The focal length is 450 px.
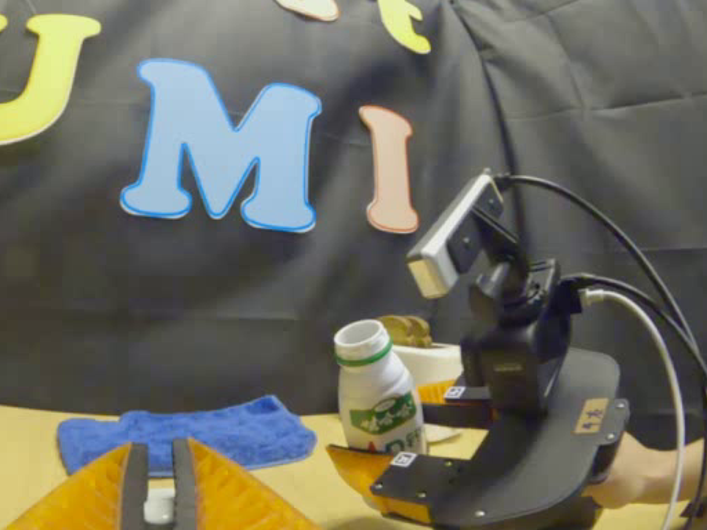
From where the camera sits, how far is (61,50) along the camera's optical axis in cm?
57.6

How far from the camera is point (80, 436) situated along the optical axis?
0.436m

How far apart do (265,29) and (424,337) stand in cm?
77.0

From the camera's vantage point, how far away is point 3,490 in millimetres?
286

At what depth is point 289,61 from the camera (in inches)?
33.77

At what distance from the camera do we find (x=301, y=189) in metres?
0.822

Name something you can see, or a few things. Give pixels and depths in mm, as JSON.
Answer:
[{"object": "teapot lid", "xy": [160, 509], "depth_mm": 91}]

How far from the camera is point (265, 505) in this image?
0.097 m

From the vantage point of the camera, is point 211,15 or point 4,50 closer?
point 4,50

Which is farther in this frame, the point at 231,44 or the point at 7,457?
the point at 231,44

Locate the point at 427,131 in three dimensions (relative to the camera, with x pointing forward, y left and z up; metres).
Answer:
(1.072, -0.210, 0.361)

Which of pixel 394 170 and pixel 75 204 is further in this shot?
pixel 394 170

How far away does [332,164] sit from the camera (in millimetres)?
878

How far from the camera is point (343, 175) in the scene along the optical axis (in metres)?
0.891

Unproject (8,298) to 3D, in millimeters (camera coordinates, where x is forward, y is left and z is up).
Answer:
(526, 512, -66)

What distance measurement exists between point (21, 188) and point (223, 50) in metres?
0.504

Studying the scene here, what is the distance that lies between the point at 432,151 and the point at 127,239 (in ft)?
2.505

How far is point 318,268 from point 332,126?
33.6 cm
